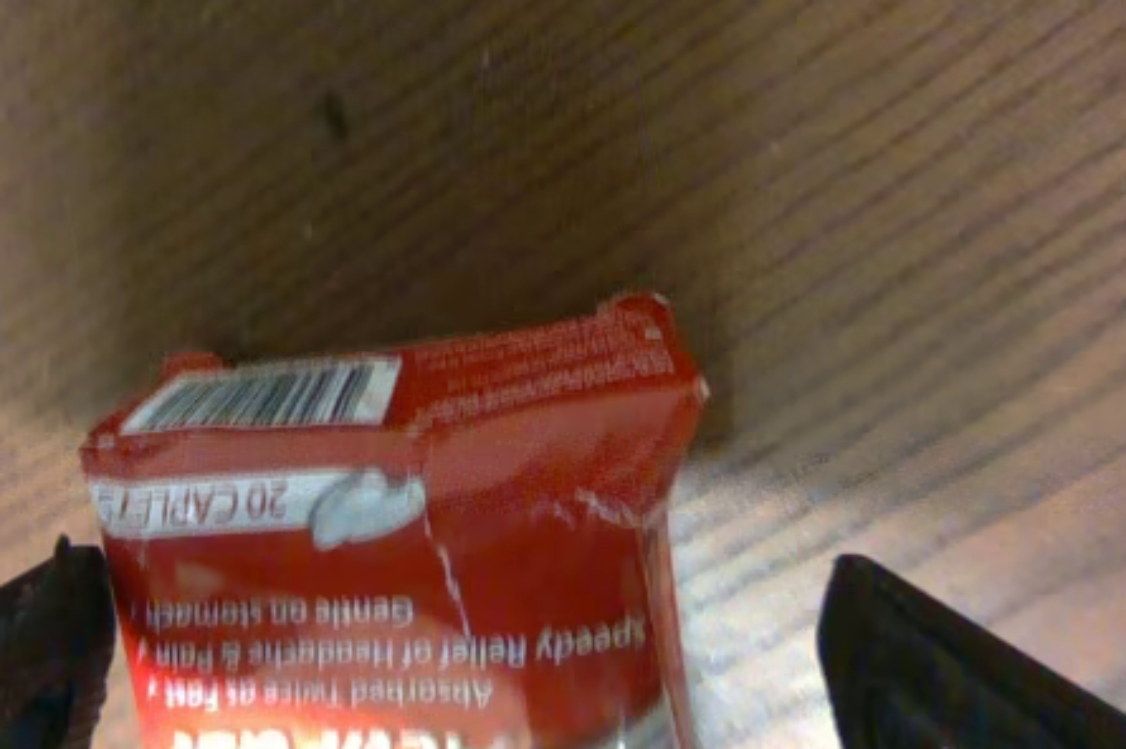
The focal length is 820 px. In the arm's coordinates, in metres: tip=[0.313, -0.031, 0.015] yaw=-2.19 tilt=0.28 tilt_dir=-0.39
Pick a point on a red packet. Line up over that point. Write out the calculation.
Red packet: at (380, 509)
Going straight down, the gripper lands at: (463, 619)
Gap right in the image ≈ -0.008 m
Gap up in the image ≈ 0.019 m
Image right, in the arm's axes = (cos(yaw), sin(yaw)) = (cos(-2.19), sin(-2.19)) = (-0.580, -0.814)
Image up, in the arm's axes = (-sin(yaw), cos(yaw)) = (0.814, -0.580)
Move = gap right * image right + gap up * image up = -0.008 * (-0.580, -0.814) + 0.019 * (0.814, -0.580) = (0.020, -0.005) m
Goal = tip + move = (0.313, -0.031) + (0.020, -0.005) = (0.333, -0.036) m
Length of the move = sqrt(0.020^2 + (-0.005)^2) = 0.021 m
Already lined up (within 0.02 m)? 0.021 >= 0.02, so no
